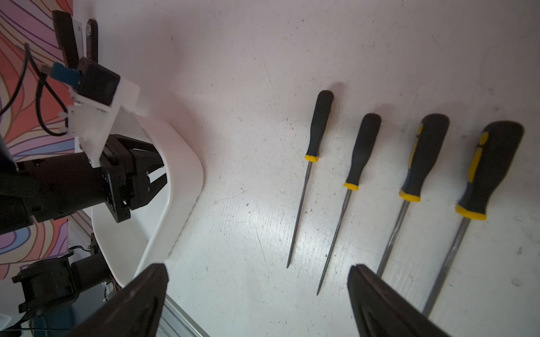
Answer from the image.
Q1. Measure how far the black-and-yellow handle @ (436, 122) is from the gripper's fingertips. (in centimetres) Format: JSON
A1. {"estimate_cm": 15}

